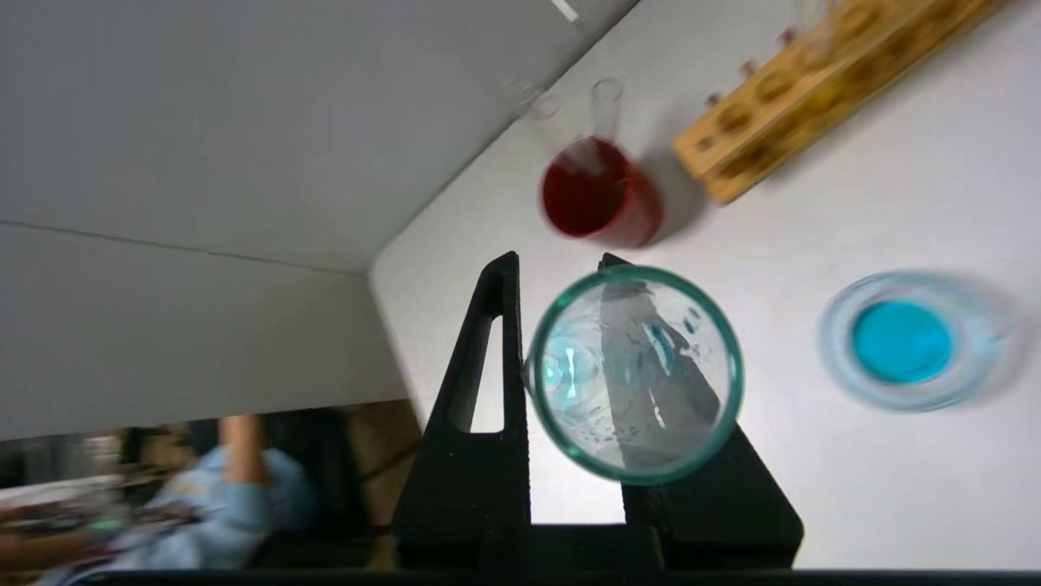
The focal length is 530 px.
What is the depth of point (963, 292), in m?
0.344
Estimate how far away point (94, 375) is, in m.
0.639
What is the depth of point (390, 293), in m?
0.659
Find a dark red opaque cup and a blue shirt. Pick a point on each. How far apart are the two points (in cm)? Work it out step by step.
Dark red opaque cup: pixel (602, 206), depth ≈ 47.2 cm
Blue shirt: pixel (244, 511), depth ≈ 94.0 cm
Difference across the image ≈ 74.0 cm
Depth difference = 94.0 - 47.2 = 46.8 cm
Distance = √(difference across the image² + depth difference²) = √(74.0² + 46.8²) = 87.6 cm
